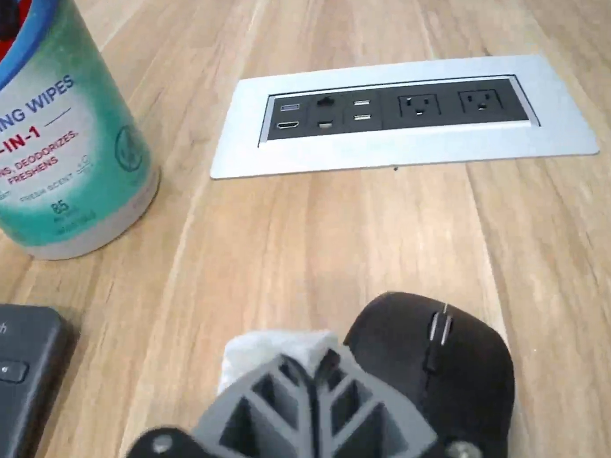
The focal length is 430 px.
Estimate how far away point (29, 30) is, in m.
0.172
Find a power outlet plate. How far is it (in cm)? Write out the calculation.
Position in the image: (495, 105)
Endpoints: (224, 126), (575, 103)
Apparent span = sqrt((575 - 224)**2 + (126 - 103)**2) = 352 px
True span ~ 24.9 cm
Distance = focal length * true span / apparent span = 430 * 24.9 / 352 = 30.4 cm
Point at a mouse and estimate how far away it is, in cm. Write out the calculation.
Position in the image: (428, 349)
Endpoints: (372, 300), (509, 421)
Apparent span = sqrt((509 - 372)**2 + (421 - 300)**2) = 183 px
True span ~ 6.8 cm
Distance = focal length * true span / apparent span = 430 * 6.8 / 183 = 16.0 cm
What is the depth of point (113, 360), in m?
0.207
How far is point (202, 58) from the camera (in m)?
0.397
